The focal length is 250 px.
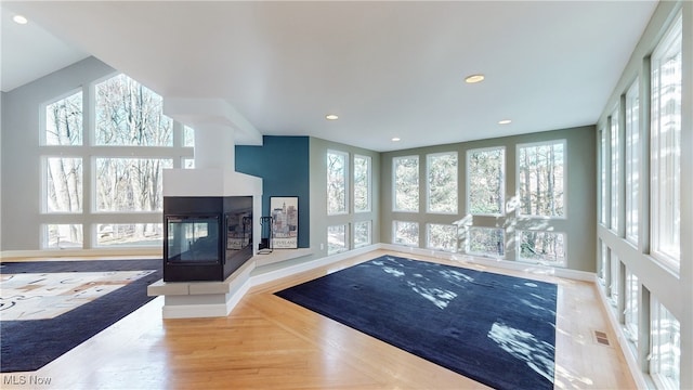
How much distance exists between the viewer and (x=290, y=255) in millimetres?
4449

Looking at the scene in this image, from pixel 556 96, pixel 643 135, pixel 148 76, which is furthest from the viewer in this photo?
pixel 556 96

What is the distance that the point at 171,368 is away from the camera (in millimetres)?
2062

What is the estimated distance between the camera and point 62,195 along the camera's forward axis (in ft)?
19.1

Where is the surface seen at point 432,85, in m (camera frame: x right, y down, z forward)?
(0.90, -1.14, 2.58)

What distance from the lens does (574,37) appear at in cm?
179

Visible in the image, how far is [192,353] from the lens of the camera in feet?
7.43

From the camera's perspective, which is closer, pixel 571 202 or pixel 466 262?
pixel 571 202

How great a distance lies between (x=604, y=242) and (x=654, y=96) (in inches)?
97.8

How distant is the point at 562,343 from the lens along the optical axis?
2424 mm

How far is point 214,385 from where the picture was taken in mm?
1880

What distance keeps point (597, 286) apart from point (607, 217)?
1.33m

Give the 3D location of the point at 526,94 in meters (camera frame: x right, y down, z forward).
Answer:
(2.07, -1.15, 2.85)

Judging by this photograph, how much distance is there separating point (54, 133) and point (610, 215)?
35.1ft

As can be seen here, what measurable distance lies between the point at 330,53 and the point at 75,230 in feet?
25.0

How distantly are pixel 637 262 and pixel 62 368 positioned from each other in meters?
4.74

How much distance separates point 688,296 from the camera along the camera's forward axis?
1211 mm

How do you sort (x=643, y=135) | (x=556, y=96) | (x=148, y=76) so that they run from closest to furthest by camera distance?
(x=643, y=135) → (x=148, y=76) → (x=556, y=96)

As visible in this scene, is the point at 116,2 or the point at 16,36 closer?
the point at 116,2

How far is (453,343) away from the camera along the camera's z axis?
241cm

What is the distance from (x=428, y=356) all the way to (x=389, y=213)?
460cm

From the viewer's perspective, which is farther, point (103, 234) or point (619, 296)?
point (103, 234)

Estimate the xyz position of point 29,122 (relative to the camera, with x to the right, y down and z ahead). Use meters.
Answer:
(-7.21, -1.64, 5.65)
